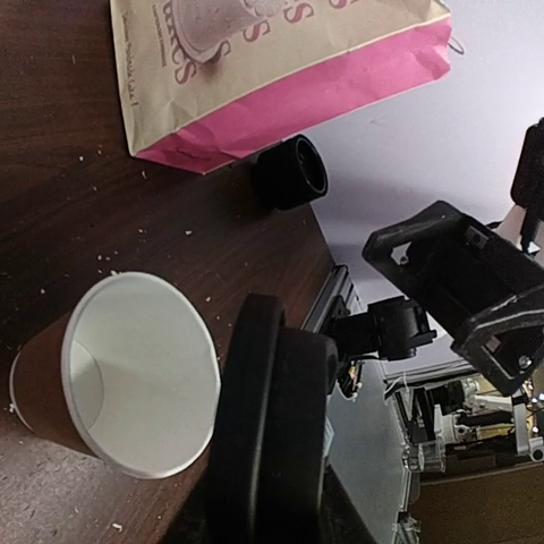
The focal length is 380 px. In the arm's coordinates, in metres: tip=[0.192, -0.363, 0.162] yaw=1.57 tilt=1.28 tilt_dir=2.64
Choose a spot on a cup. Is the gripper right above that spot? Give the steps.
Cup: at (115, 384)
Spot straight below the gripper: (122, 473)
Gap right in the picture ≈ 0.041 m
Gap up in the picture ≈ 0.057 m
Picture right, in the arm's axes = (cos(yaw), sin(yaw)) = (cos(1.57), sin(1.57)) = (0.001, 1.000)
Picture up, in the arm's axes = (-sin(yaw), cos(yaw)) = (-1.000, 0.001)
Move = gap right * picture right + gap up * picture up = 0.041 * (0.001, 1.000) + 0.057 * (-1.000, 0.001) = (-0.057, 0.041) m
Goal = tip + move = (0.192, -0.363) + (-0.057, 0.041) = (0.135, -0.322) m
Length of the move = sqrt((-0.057)^2 + 0.041^2) = 0.070 m
Lined up (within 0.02 m)? 0.070 >= 0.02, so no
